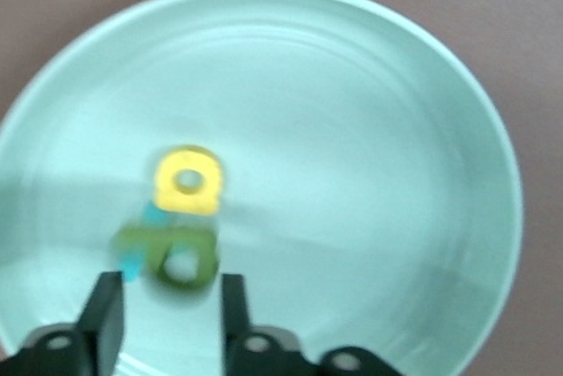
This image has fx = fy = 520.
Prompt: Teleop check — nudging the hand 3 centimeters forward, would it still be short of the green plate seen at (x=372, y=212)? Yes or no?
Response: yes

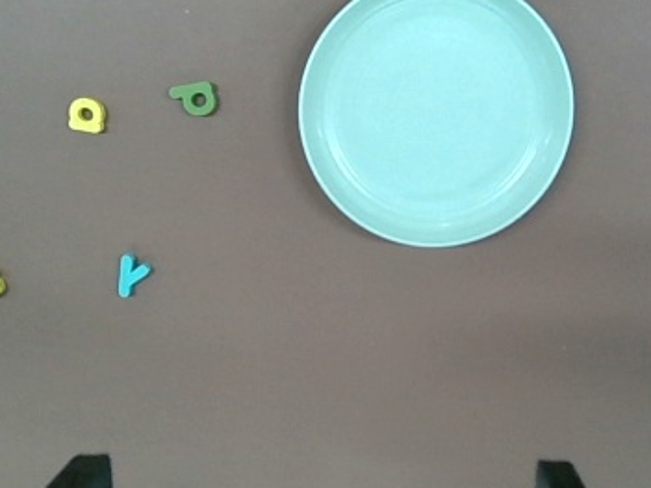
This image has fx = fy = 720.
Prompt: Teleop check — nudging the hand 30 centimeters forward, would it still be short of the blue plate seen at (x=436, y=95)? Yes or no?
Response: yes

